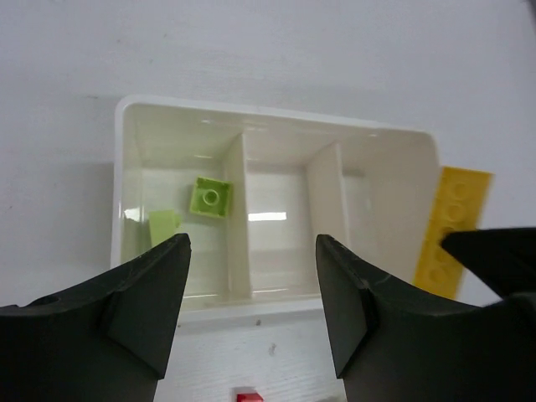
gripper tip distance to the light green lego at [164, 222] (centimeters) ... 13.2
